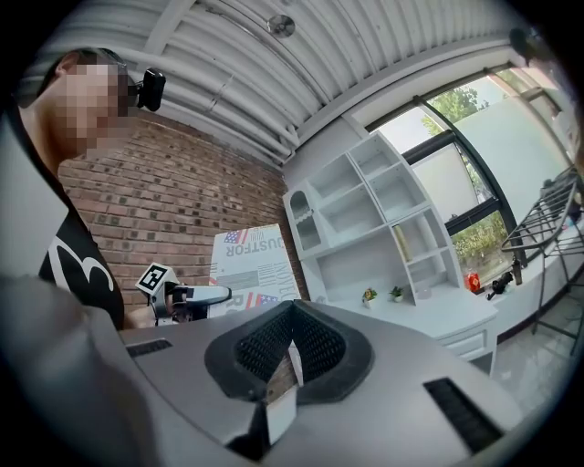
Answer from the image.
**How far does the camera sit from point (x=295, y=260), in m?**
Looks like 1.25 metres.

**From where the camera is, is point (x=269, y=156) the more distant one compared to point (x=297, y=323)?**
yep

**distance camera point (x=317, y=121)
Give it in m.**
About 1.37 metres.

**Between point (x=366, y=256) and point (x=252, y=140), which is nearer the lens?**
Looks like point (x=366, y=256).

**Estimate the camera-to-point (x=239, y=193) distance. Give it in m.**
Looks like 1.06 metres.

